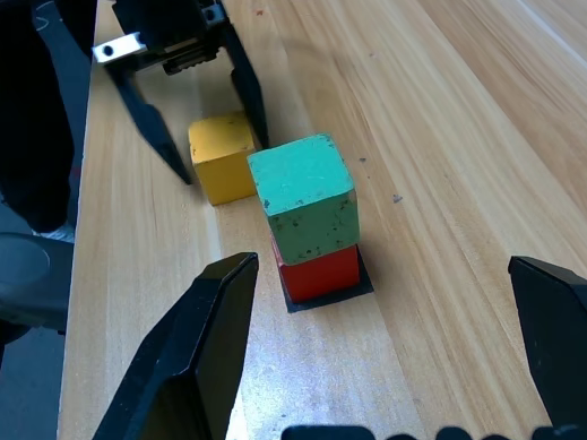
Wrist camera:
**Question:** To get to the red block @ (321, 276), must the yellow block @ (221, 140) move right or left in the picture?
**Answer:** right

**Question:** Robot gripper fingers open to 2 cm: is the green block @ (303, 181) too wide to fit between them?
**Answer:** yes

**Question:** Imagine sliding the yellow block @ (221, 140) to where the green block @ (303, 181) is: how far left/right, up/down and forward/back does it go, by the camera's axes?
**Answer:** 5.9 cm to the right; 3.7 cm down; 7.7 cm back

